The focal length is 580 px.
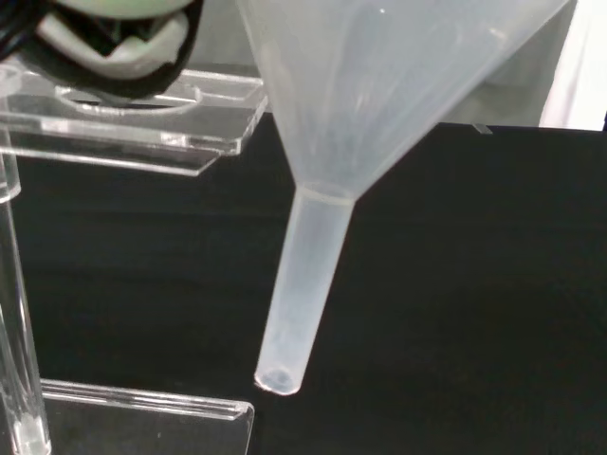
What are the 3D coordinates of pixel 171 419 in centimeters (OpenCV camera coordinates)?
(-7.2, 10.3, 31.3)

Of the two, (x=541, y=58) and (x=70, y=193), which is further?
(x=541, y=58)

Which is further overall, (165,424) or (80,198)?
(80,198)

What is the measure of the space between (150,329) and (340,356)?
0.125 metres

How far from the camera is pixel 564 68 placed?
103.7 centimetres

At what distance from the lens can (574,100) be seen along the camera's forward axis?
1056 millimetres

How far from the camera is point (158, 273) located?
437 mm

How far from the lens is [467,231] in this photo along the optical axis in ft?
1.764

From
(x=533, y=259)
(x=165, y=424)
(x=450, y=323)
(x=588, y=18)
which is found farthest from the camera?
(x=588, y=18)

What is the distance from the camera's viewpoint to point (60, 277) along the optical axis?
424mm

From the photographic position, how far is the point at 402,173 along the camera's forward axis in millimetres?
650

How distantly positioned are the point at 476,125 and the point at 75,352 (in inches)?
25.55

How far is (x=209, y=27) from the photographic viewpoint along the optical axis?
0.965 metres

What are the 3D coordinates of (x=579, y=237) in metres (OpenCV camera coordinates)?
(0.256, 0.008, 0.546)

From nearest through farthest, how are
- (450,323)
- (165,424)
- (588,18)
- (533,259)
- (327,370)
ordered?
(165,424) < (327,370) < (450,323) < (533,259) < (588,18)

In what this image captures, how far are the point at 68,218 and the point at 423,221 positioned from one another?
1.046 ft

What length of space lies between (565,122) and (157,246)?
86.7 cm

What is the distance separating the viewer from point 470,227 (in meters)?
0.548

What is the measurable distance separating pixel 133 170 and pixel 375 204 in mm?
250

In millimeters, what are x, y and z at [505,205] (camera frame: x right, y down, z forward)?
(204, -24, 598)

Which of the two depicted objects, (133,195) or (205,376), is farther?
(133,195)

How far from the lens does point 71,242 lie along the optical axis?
1.532 feet

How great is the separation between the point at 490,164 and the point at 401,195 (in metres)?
0.165
